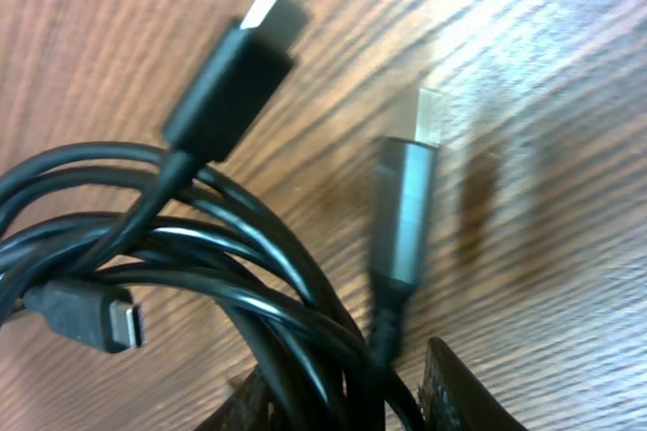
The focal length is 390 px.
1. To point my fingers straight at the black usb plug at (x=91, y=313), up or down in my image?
up
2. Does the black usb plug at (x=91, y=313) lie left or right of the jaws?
left
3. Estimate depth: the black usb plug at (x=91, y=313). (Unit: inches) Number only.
3.3
